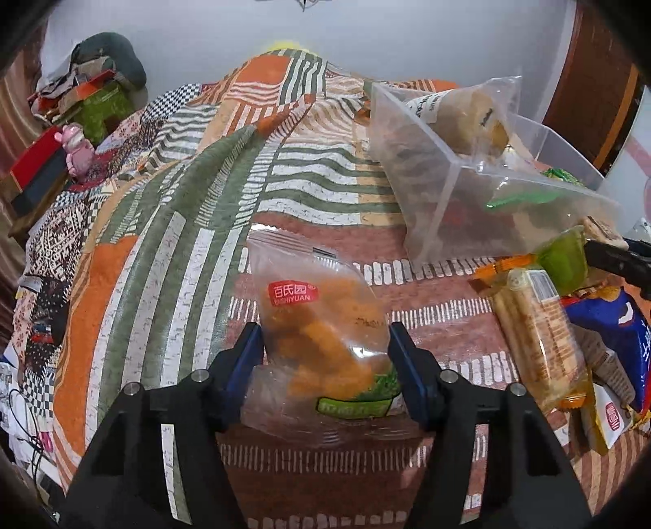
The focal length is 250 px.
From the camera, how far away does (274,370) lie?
9.5 centimetres

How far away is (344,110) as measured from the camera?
1.151ft

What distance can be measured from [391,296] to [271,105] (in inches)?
18.47

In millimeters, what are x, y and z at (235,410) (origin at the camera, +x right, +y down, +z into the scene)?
(-30, 49, 69)

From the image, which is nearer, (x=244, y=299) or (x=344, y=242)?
(x=244, y=299)

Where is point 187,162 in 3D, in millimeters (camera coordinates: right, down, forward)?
(-117, -85, 176)

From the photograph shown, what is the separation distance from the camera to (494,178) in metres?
0.092

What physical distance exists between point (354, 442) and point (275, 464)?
0.038 metres

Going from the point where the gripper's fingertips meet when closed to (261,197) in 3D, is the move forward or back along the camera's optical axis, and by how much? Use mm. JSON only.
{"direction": "forward", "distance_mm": 47}

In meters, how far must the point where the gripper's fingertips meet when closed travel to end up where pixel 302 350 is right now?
0.038

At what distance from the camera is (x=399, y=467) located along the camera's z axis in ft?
0.273

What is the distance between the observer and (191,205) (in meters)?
0.159

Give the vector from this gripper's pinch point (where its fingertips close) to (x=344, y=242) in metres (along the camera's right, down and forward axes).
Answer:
(0.012, -0.049, 0.035)

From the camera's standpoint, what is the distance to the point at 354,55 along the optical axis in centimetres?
106.5

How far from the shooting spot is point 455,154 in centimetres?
9.2

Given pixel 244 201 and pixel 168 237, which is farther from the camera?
pixel 244 201

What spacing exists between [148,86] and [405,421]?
1.804 meters

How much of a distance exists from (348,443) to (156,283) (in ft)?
0.449

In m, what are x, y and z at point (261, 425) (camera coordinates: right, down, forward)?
(-0.028, 0.070, 0.089)

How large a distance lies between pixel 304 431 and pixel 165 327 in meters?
0.097

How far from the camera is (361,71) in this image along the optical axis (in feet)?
3.810

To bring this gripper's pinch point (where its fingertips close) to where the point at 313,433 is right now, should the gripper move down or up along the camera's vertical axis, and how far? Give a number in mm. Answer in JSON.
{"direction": "down", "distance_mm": 40}

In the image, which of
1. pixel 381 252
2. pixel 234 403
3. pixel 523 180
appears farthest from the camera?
pixel 381 252

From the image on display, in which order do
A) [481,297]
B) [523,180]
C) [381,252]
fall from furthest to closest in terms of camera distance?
[381,252] → [481,297] → [523,180]

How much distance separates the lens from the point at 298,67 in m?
0.501

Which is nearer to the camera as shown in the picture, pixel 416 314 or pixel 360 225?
pixel 416 314

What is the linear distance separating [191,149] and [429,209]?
38.6 cm
